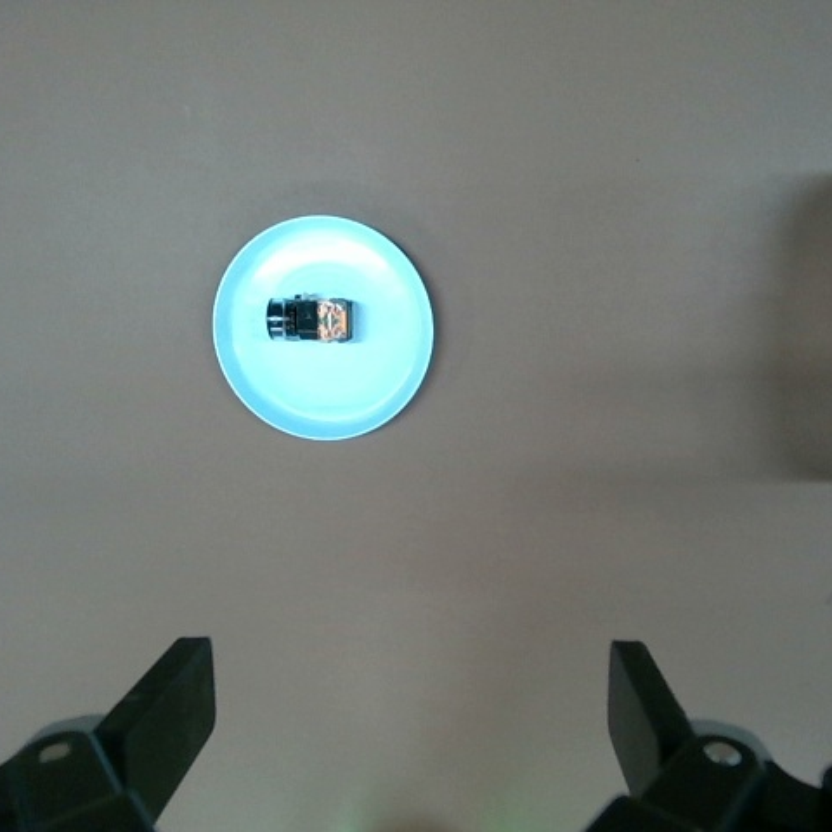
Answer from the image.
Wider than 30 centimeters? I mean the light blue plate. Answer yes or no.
no
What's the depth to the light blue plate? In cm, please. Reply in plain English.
Approximately 58.0 centimeters.
